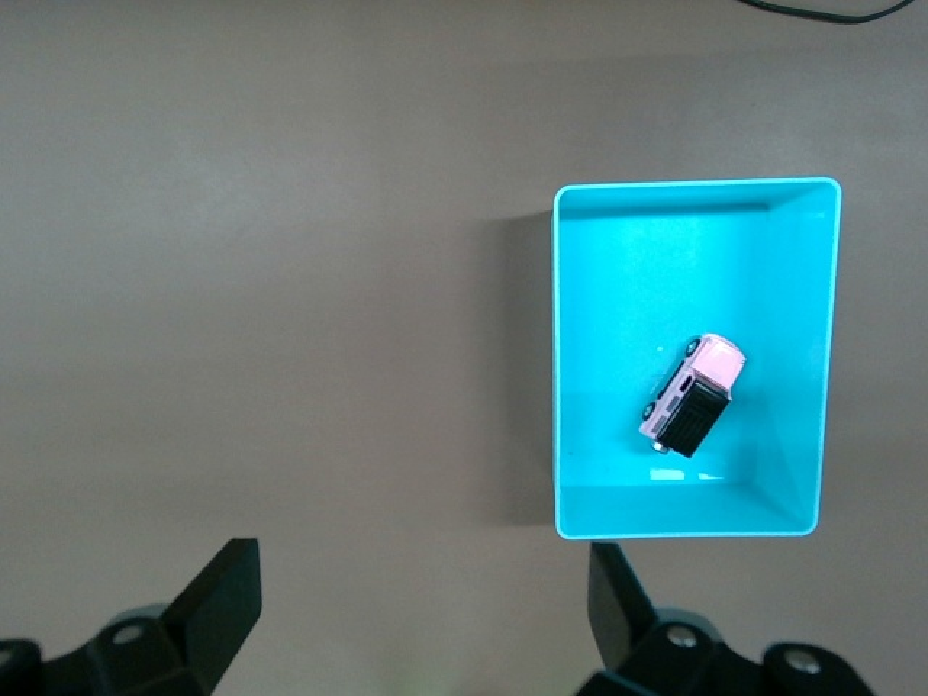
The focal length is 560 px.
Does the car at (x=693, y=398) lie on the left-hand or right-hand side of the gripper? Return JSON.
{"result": "right"}
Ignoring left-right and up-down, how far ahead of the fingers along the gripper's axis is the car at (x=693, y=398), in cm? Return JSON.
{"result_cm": 34.2}
